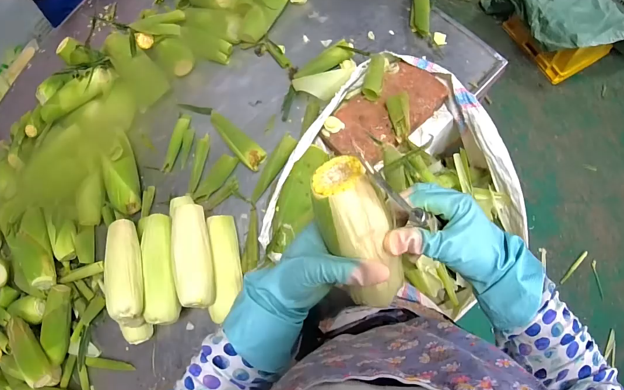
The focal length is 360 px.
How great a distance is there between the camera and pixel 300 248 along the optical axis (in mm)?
360

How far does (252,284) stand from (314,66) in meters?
0.485

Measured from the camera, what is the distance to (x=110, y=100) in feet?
2.432

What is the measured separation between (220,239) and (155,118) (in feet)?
1.199

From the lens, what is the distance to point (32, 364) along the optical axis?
1.775ft

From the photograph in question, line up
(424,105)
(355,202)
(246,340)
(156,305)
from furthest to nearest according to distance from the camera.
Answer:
1. (424,105)
2. (156,305)
3. (246,340)
4. (355,202)

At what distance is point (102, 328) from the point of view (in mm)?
667

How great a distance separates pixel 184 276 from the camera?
52.5 centimetres

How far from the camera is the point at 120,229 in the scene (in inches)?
21.63

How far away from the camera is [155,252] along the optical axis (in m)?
0.549

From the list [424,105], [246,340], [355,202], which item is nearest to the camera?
[355,202]

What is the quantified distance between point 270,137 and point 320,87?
0.137m

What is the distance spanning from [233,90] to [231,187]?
0.225 meters

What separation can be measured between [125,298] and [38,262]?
1.134ft

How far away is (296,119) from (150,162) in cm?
32.6

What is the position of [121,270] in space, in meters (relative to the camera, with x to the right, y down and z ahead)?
(-0.298, 0.110, 0.495)

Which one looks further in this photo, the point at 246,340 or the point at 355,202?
the point at 246,340

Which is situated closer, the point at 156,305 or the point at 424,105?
the point at 156,305

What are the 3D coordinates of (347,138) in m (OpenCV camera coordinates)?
(0.061, -0.097, 0.614)

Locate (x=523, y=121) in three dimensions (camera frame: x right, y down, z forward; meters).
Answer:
(1.056, -0.399, 1.557)

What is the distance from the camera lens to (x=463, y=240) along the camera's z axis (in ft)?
1.049

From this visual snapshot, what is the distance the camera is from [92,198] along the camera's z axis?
690 mm
